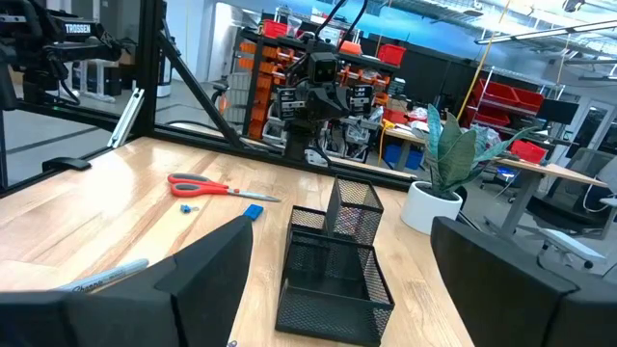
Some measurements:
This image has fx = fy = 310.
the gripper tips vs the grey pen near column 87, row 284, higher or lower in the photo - Higher.
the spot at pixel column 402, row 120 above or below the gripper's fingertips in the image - Above.
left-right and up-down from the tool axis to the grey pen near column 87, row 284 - 210 millimetres to the left, then 133 millimetres down.
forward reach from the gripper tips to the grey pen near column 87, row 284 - 127 millimetres.
